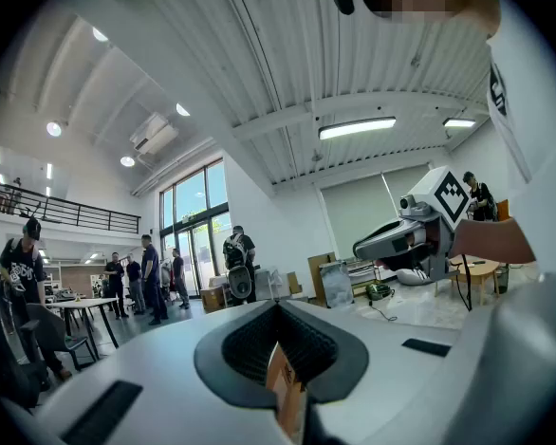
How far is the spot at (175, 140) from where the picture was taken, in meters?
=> 4.01 m or so.
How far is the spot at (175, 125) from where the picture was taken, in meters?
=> 3.43 m or so.
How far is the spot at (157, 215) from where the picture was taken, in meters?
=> 4.65 m or so.
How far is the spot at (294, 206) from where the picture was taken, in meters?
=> 3.29 m or so.
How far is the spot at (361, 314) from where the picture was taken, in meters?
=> 1.72 m or so.
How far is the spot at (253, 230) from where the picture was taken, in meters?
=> 3.40 m or so.
